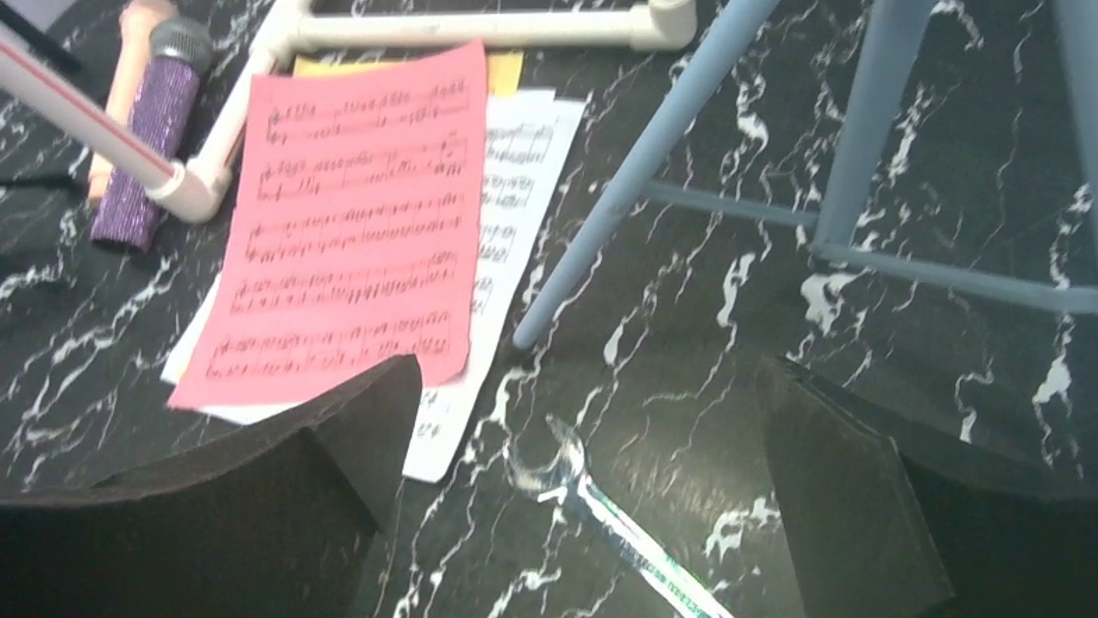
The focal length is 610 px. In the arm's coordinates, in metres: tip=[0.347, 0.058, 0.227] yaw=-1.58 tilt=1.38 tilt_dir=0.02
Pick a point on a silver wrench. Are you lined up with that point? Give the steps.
Silver wrench: at (560, 484)
Where the gripper would land if lowered straight down: (657, 504)
Offset right in the image ≈ -0.053 m
Offset up in the image ≈ 0.012 m
Image right, in the arm's axes = (cos(yaw), sin(yaw)) = (cos(-1.58), sin(-1.58)) = (-0.009, -1.000)
Image up, in the arm's axes = (-sin(yaw), cos(yaw)) = (1.000, -0.009)
Move = offset right × image right + offset up × image up = -0.053 × (-0.009, -1.000) + 0.012 × (1.000, -0.009) = (0.012, 0.053) m
Target = tip + move = (0.347, 0.058) + (0.012, 0.053) = (0.359, 0.111) m
Length of the move = √(0.012² + 0.053²) = 0.054 m
Lined up (within 0.02 m)? 0.054 ≥ 0.02, so no
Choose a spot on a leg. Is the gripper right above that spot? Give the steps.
Leg: at (717, 48)
Where the gripper would land if lowered straight down: (657, 504)
Offset right in the image ≈ 0.045 m
Offset up in the image ≈ 0.110 m
Image right, in the arm's axes = (cos(yaw), sin(yaw)) = (cos(-1.58), sin(-1.58)) = (-0.009, -1.000)
Image up, in the arm's axes = (-sin(yaw), cos(yaw)) = (1.000, -0.009)
Move = offset right × image right + offset up × image up = 0.045 × (-0.009, -1.000) + 0.110 × (1.000, -0.009) = (0.110, -0.046) m
Target = tip + move = (0.347, 0.058) + (0.110, -0.046) = (0.457, 0.012) m
Length of the move = √(0.110² + (-0.046)²) = 0.119 m
Lined up (within 0.02 m)? 0.119 ≥ 0.02, so no
